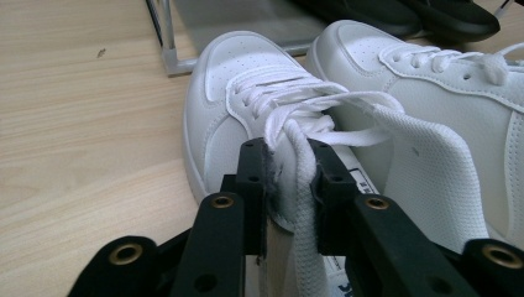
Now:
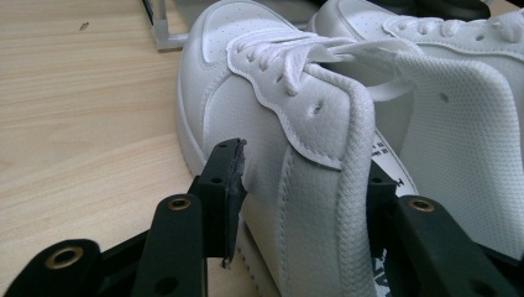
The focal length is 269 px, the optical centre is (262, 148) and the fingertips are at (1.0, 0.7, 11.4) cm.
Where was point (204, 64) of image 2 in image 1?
[206, 102]
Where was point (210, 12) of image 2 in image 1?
[214, 46]
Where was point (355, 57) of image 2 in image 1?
[342, 102]
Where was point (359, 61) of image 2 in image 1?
[346, 104]
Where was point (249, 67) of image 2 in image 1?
[244, 112]
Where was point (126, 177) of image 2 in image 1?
[137, 202]
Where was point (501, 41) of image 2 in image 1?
[485, 82]
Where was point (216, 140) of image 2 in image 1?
[215, 177]
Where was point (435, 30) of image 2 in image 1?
[427, 64]
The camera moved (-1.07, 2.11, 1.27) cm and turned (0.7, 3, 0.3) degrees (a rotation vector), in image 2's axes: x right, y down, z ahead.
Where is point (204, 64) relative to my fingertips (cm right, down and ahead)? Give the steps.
In image 1: (206, 102)
Lens distortion: small
With the camera's turn undone = (206, 102) rotated by (-0.7, -3, -0.3) degrees = (191, 105)
Parallax in y = 105 - 64 = 41 px
Pixels from centre = 105 - 148 = -43 px
Depth = (focal length * move down - pixels from centre * move ahead) / parallax = (269 * 2.11 - (-43) * 1.27) / 41 = (567.59 - (-54.61)) / 41 = 622.2 / 41 = 15.2 cm
Right of the camera = (x - centre x) * depth / focal length = (204 - 262) * 15.2 / 269 = -3.3 cm
Down from the camera = (y - centre y) * depth / focal length = (64 - 148) * 15.2 / 269 = -4.7 cm
From the fingertips = (right, down, depth) - fingertips = (-3.3, -4.7, 15.2) - (1.0, 0.7, 11.4) = (-4.3, -5.4, 3.8) cm
Would closing now pinch that exact spot? no
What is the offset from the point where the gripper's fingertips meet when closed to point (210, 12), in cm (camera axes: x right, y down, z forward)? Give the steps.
In image 1: (214, 46)
Lens distortion: small
With the camera's turn undone = (214, 46) rotated by (-0.7, -3, -0.3) degrees = (199, 49)
Parallax in y = 49 - 12 = 37 px
Pixels from centre = 49 - 148 = -99 px
Depth = (focal length * move down - pixels from centre * move ahead) / parallax = (269 * 2.11 - (-99) * 1.27) / 37 = (567.59 - (-125.73)) / 37 = 693.32 / 37 = 18.7 cm
Right of the camera = (x - centre x) * depth / focal length = (210 - 262) * 18.7 / 269 = -3.6 cm
Down from the camera = (y - centre y) * depth / focal length = (12 - 148) * 18.7 / 269 = -9.5 cm
From the fingertips = (right, down, depth) - fingertips = (-3.6, -9.5, 18.7) - (1.0, 0.7, 11.4) = (-4.6, -10.2, 7.3) cm
Would closing now pinch that exact spot? no
